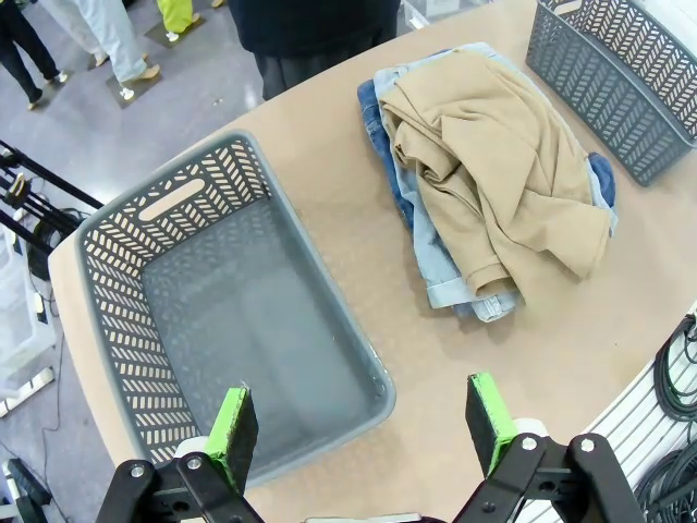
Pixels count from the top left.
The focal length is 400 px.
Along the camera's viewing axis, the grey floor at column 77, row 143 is 1737mm out.
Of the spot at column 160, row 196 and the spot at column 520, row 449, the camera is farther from the spot at column 160, row 196.
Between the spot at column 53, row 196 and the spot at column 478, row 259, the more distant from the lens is the spot at column 53, row 196.
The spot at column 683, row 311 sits 385mm from the camera.
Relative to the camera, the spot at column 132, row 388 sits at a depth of 320mm.
